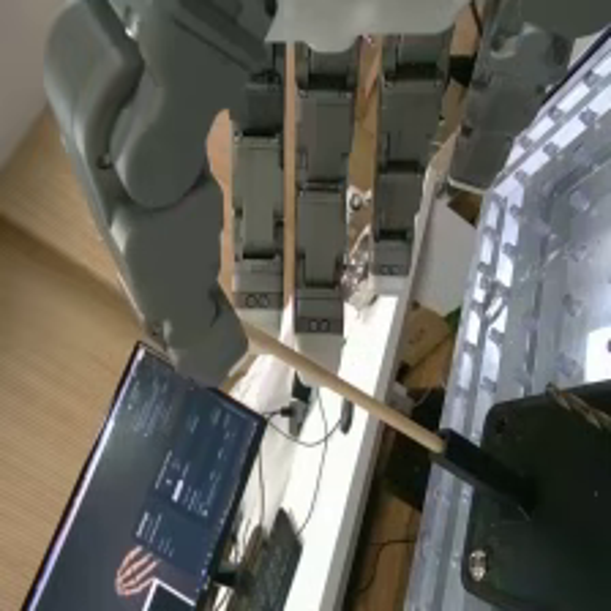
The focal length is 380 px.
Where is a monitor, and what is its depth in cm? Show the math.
Pixel: (148, 516)
Edges: (82, 477), (225, 539)
Span in the image = sqrt((225 - 82)^2 + (539 - 477)^2) = 156 px
Physical span ≈ 31.8 cm
Depth = focal length * physical span / span in the image = 380 * 31.8 / 156 = 77.5 cm
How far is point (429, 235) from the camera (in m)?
0.67
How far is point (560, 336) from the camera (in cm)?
19.0
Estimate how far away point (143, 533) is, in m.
0.77
